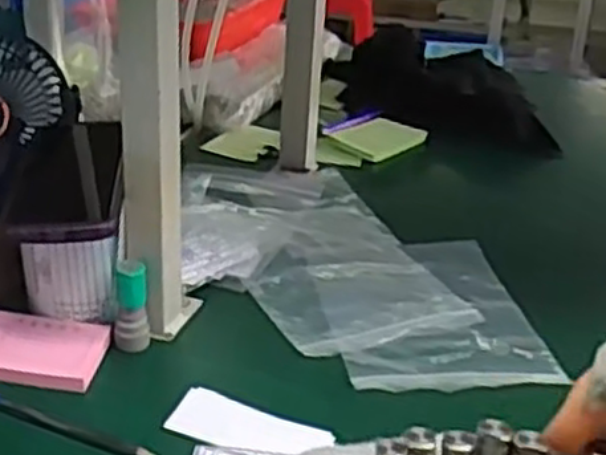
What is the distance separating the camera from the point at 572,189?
39.51 inches

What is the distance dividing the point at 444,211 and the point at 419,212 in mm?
38

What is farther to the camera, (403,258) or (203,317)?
(403,258)

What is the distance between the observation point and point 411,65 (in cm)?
112.3

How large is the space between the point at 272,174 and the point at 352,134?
0.14m

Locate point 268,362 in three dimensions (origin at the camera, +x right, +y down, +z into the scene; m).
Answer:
(-0.025, 0.094, 0.655)

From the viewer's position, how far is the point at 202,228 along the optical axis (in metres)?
0.78

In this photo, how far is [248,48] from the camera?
120.9 centimetres

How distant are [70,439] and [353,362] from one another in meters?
0.20

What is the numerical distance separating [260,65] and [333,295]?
51.5cm

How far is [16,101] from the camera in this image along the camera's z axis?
2.441ft

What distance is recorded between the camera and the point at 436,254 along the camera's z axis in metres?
0.80

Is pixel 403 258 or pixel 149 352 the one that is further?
pixel 403 258

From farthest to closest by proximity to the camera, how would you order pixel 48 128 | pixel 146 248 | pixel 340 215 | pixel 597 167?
1. pixel 597 167
2. pixel 340 215
3. pixel 48 128
4. pixel 146 248

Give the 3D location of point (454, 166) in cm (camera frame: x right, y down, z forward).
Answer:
(17.3, -7.2, 110.2)

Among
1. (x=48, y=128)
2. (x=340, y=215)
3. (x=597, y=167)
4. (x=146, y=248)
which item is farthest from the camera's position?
(x=597, y=167)

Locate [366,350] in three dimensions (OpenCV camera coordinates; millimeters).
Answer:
(43, 86, 670)

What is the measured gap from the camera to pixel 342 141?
102.1 centimetres

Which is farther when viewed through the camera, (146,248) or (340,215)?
(340,215)

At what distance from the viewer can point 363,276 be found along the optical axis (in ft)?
2.52

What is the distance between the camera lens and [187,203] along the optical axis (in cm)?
82.5

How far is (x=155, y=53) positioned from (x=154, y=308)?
187 millimetres

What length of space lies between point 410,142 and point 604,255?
224mm
